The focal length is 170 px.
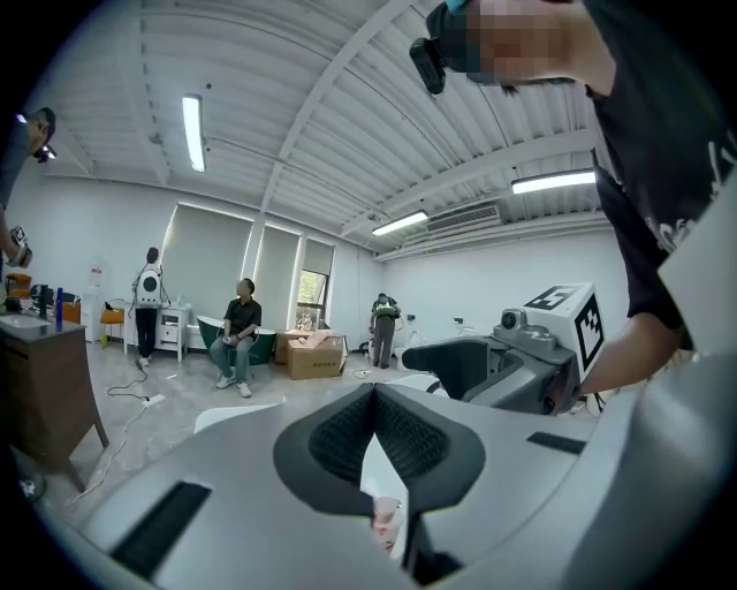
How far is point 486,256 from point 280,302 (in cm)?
450.5

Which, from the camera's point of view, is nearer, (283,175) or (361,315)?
(283,175)

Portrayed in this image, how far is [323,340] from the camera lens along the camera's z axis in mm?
2702

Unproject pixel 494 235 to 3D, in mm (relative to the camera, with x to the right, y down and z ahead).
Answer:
(2252, -1059, 2637)

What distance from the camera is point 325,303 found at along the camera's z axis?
171.67 inches

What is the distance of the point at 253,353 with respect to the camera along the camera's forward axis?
8.614 ft

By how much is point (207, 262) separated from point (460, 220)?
4840 mm

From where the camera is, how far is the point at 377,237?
4496mm

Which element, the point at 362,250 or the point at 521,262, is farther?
the point at 362,250

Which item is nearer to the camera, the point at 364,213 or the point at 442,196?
the point at 442,196

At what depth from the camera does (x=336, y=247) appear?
173.63 inches

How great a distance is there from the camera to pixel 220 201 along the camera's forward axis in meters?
2.67

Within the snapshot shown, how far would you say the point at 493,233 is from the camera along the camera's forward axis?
2.61 m

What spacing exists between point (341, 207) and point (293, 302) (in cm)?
232.3

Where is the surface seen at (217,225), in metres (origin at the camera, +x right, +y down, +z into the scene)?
(-3.081, -1.411, 2.730)

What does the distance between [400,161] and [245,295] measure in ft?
8.87

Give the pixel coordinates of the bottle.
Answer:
(386, 522)

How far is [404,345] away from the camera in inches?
169.16
